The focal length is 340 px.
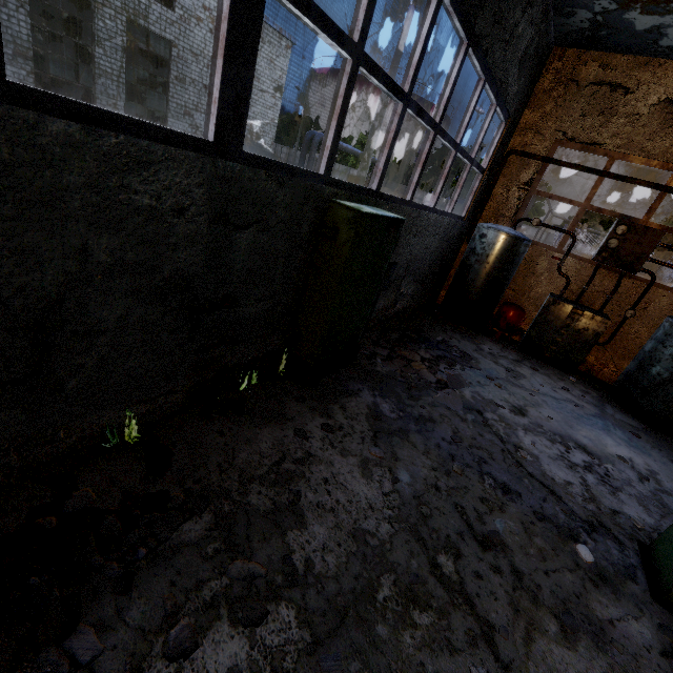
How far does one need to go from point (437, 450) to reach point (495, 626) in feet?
6.30

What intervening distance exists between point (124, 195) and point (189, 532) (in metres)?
2.54

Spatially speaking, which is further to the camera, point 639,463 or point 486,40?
point 639,463

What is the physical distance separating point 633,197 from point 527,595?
10704 centimetres

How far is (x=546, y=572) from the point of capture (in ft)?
10.9

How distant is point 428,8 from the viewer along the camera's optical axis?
3.97 m

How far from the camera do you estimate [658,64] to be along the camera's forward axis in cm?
733

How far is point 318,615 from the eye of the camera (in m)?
2.43

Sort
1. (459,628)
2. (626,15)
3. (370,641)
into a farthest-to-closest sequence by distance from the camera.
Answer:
(626,15)
(459,628)
(370,641)

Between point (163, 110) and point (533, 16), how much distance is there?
27.1 metres

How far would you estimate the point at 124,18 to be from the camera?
19438mm

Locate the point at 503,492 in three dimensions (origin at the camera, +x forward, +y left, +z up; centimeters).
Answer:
(412, -204, -191)

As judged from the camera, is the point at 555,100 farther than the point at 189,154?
Yes

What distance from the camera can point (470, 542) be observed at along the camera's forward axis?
11.0ft

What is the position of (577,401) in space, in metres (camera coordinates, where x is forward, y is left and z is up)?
(7.33, -5.26, -1.41)

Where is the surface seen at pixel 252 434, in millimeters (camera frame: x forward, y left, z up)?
(3744, 930, -1094)

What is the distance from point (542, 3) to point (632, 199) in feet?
331

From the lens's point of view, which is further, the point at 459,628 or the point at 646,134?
the point at 646,134

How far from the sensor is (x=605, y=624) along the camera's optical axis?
3020 mm

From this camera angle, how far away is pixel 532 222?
345 inches

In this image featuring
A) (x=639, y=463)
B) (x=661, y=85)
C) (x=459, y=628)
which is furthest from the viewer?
(x=661, y=85)

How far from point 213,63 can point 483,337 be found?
8.73 metres

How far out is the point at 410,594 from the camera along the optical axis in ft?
9.01
